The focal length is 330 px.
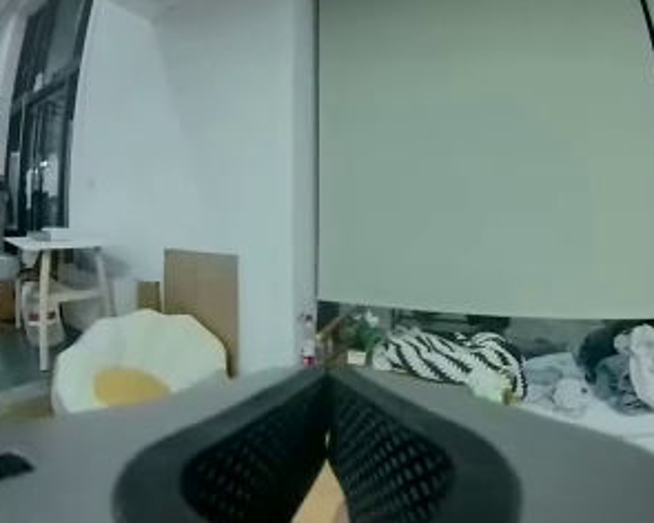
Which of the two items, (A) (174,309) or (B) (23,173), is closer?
(A) (174,309)

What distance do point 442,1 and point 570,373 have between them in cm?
195.0

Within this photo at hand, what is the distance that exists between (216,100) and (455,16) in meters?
1.434

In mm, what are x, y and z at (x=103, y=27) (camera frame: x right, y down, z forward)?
(-2202, -2167, 2375)

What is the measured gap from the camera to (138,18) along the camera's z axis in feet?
6.932

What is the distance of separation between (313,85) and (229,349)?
1.603 meters

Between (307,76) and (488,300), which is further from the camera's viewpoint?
(307,76)

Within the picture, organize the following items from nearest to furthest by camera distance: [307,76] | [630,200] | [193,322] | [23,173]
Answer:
[630,200]
[307,76]
[193,322]
[23,173]

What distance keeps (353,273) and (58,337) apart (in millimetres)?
2197

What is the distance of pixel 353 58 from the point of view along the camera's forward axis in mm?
1613

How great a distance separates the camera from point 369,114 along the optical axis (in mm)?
1623

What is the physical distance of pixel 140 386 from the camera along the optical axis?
5.222ft

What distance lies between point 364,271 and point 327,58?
1220mm

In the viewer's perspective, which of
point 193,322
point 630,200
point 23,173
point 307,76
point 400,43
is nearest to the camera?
point 630,200

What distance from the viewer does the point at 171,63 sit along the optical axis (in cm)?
195.1

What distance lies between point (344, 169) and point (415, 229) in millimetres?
495

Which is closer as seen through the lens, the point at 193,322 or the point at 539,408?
the point at 539,408

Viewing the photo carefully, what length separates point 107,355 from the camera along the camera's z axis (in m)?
1.659

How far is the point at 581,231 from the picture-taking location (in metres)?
1.264

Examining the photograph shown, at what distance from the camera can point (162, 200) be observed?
2084 millimetres

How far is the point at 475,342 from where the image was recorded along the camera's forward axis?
1.211 meters

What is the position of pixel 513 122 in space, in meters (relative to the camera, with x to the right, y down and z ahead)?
(0.862, -0.612, 1.324)

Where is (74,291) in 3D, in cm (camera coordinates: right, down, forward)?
(-159.6, 24.0, 185.9)
